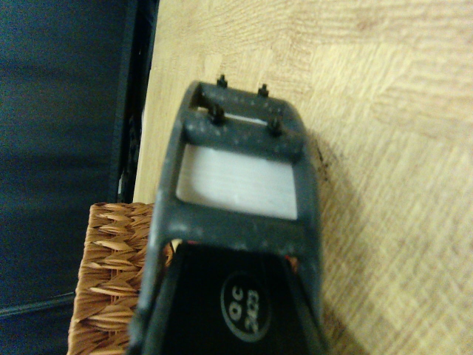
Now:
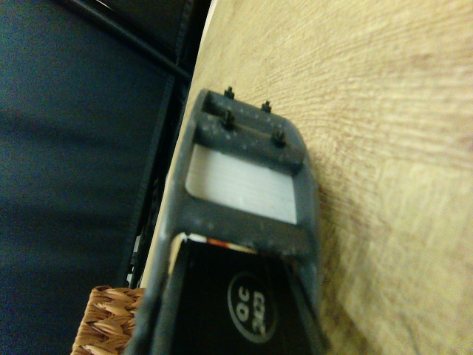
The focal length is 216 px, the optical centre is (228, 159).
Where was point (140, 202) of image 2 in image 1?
[118, 140]
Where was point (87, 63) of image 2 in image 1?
out of view
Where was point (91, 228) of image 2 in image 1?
[72, 168]
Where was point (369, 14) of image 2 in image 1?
out of view
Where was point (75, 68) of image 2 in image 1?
out of view
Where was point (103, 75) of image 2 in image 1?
out of view
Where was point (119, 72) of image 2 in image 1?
out of view
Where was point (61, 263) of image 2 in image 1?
[49, 203]
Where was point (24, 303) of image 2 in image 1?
[20, 243]
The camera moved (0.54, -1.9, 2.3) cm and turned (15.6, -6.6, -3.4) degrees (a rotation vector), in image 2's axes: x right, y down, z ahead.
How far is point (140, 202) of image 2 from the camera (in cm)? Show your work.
Same point in image 1: (118, 140)
Lens distortion: small
Without the rotation = (118, 140) rotated by (-15.6, 6.6, 3.4) degrees = (147, 193)
Disparity in y = 193 - 202 = -9 px, too small to triangulate
Depth ≈ 52.5 cm
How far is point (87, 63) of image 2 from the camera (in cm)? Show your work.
Same point in image 1: out of view, so can't triangulate
Depth ≈ 47.3 cm
